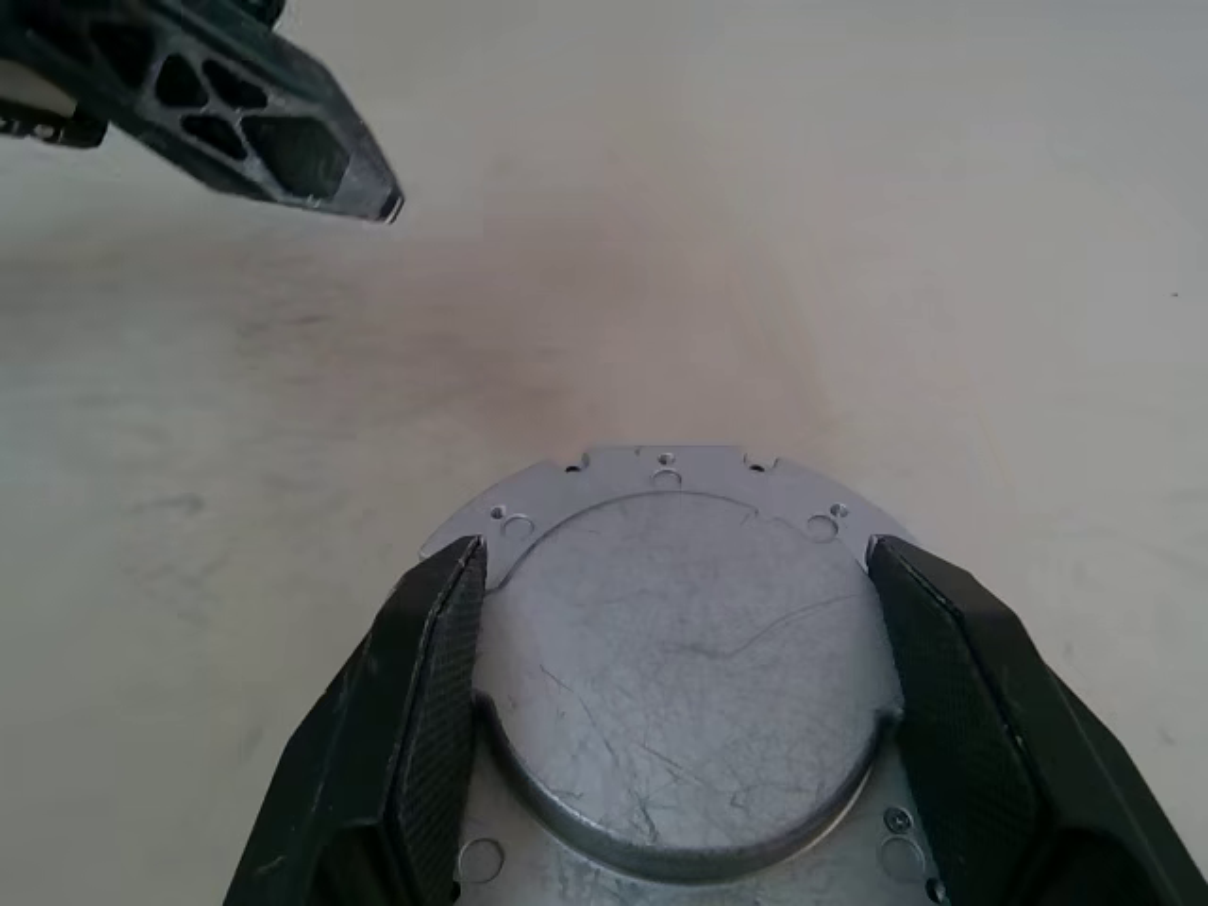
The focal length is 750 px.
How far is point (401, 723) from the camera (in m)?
0.068
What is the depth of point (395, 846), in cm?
6.3
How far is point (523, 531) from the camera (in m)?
0.109
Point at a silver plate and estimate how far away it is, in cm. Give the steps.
Position in the image: (686, 680)
Edge pixels: (479, 699), (891, 665)
Size in pixels = √((891 - 479)² + (699 - 665)²) = 413 px
Actual size ≈ 5.0 cm
Depth = focal length · actual size / size in pixels = 750 · 5.0 / 413 = 9.1 cm
